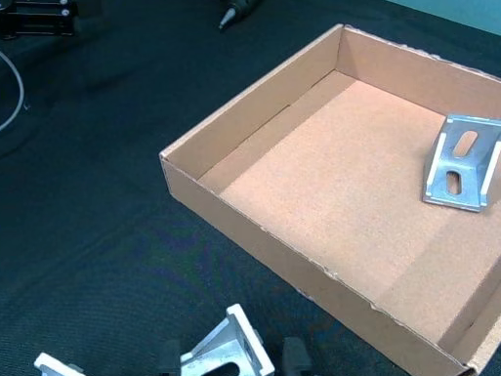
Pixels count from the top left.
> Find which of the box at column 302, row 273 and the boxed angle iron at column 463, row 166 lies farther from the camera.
the boxed angle iron
